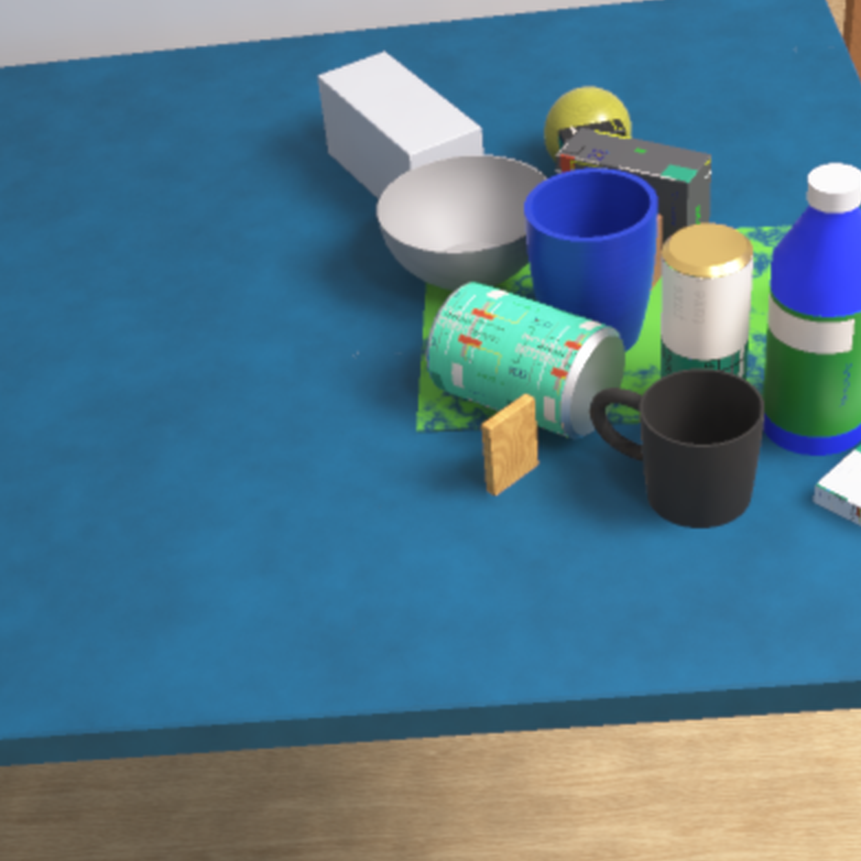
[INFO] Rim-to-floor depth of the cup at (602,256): 10 centimeters
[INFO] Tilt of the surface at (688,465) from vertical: 3°
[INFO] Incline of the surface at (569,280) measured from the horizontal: 87°
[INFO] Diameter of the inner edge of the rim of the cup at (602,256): 8 centimeters
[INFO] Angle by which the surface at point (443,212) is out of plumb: 38°
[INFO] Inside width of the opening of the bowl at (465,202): 12 centimeters
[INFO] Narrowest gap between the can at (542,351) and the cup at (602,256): 1 centimeter
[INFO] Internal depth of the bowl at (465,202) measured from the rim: 5 centimeters
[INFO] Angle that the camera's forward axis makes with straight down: 50°
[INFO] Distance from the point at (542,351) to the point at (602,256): 8 centimeters
